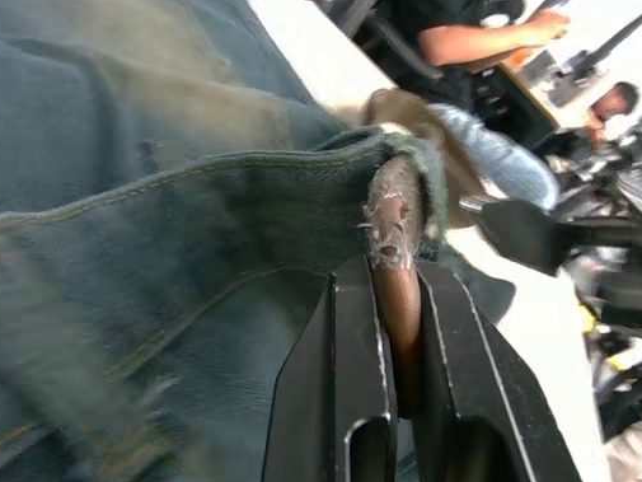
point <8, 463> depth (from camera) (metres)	0.107
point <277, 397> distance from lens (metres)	0.065
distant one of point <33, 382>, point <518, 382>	point <33, 382>
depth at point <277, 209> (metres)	0.143
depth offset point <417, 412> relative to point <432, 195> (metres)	-0.034
